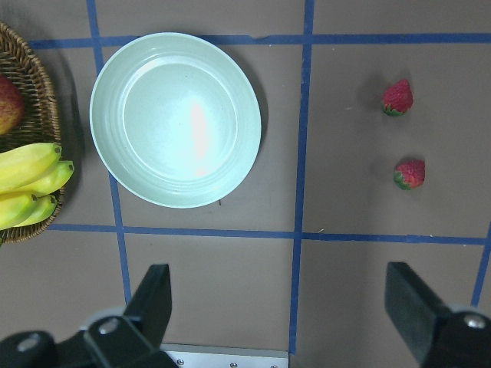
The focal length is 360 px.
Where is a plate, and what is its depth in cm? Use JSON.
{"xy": [176, 116], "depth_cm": 41.9}
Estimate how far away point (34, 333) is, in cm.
9.6
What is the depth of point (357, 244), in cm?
46.0
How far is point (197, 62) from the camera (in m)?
0.39
